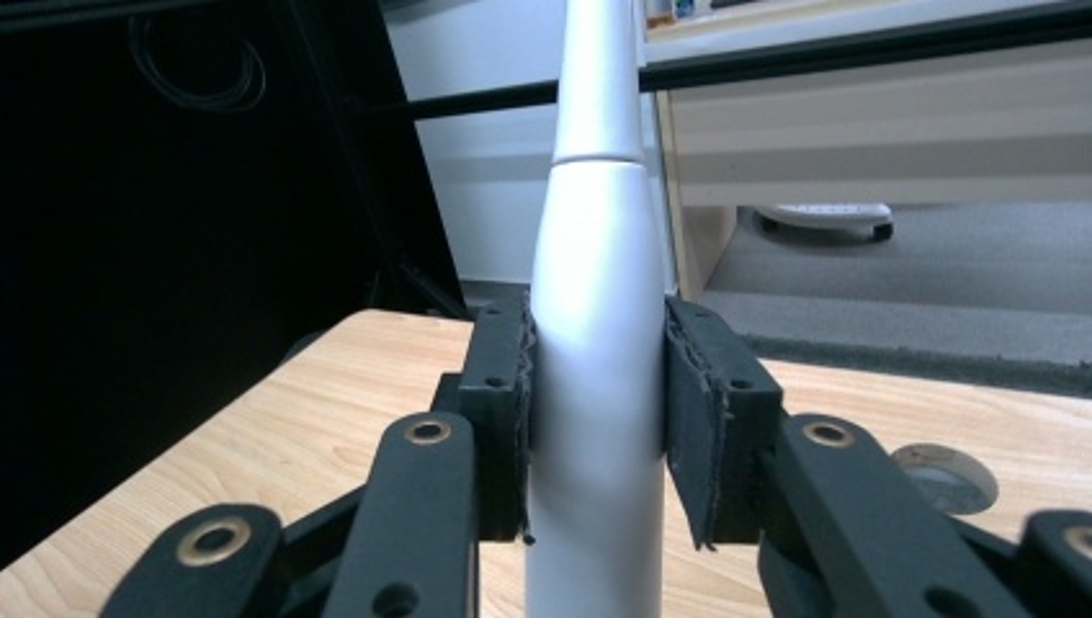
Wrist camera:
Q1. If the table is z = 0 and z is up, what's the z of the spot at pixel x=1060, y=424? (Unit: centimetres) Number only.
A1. 0.0

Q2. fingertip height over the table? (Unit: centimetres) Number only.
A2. 20.1

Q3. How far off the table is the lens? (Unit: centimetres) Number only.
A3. 26.4

